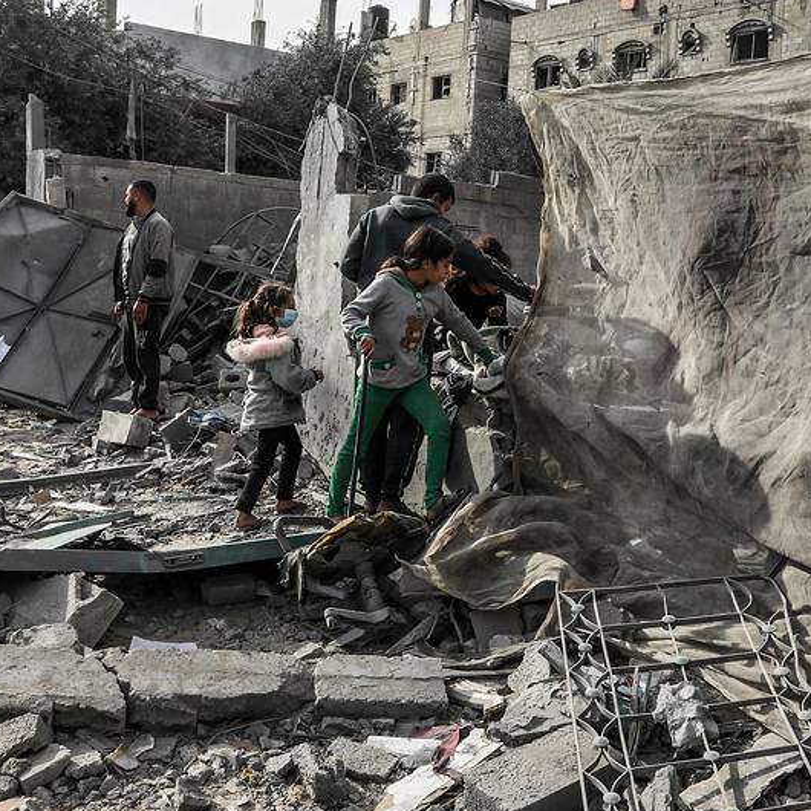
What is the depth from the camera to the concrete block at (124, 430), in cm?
699.2
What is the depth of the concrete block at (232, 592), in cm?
485.9
